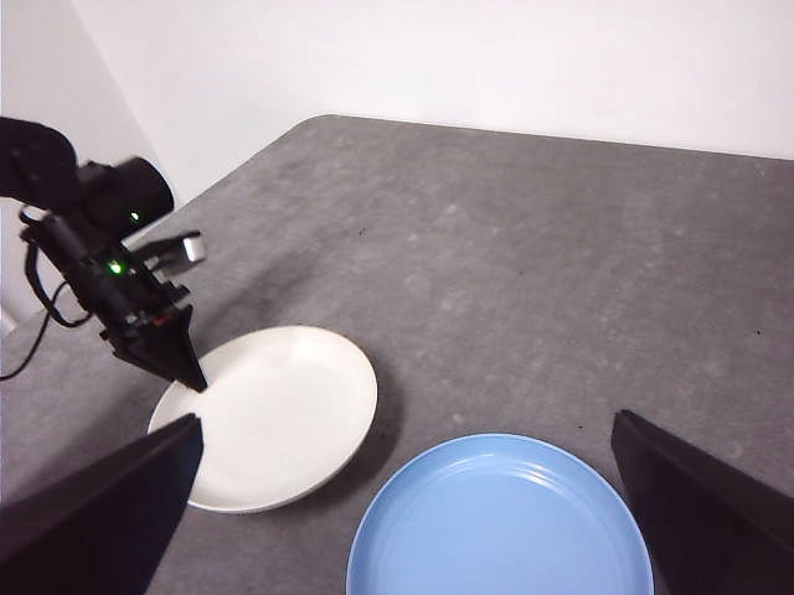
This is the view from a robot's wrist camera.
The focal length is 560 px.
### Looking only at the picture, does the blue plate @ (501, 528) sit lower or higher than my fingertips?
Lower

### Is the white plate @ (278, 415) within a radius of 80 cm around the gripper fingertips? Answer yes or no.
Yes

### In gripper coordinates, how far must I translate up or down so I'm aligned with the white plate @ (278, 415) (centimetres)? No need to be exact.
Down 22 cm

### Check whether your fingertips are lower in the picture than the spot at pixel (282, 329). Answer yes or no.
Yes

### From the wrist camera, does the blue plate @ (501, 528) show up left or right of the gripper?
Right

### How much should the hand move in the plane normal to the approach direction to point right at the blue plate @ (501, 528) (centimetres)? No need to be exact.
Right 7 cm and down 23 cm

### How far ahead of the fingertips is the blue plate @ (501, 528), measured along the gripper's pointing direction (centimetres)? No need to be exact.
21 cm

